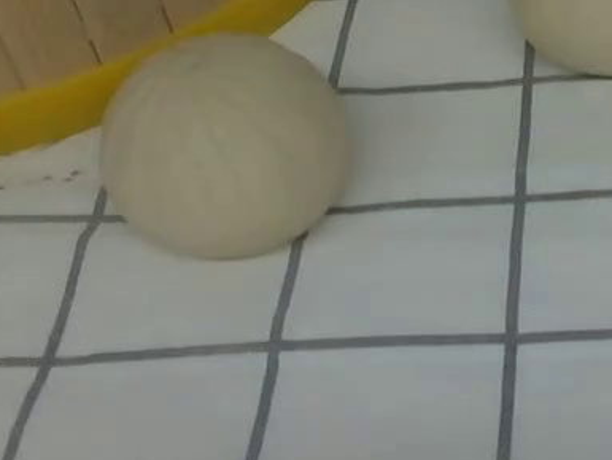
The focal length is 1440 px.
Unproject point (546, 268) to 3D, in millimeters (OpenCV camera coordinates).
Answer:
(49, 8, 291)

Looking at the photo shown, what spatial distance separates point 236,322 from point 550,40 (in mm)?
95

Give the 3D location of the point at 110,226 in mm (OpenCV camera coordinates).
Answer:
(-43, -1, 331)

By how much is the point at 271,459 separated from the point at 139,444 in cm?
2.7

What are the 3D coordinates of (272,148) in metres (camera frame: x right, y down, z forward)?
(-0.007, -0.017, 0.299)

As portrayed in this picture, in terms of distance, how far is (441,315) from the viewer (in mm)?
289

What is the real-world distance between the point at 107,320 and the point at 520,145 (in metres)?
0.096

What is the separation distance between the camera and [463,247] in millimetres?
301

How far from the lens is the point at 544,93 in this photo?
13.00 inches

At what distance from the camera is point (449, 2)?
364 mm

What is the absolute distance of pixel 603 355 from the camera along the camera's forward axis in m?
0.272

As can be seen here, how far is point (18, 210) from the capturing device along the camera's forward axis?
343mm

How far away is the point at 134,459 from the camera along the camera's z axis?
0.927ft

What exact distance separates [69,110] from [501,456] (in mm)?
147

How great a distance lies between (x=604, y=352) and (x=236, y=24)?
0.451 ft

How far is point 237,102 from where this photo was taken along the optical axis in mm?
301

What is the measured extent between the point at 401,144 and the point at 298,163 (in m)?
0.036

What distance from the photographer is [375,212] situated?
315 mm
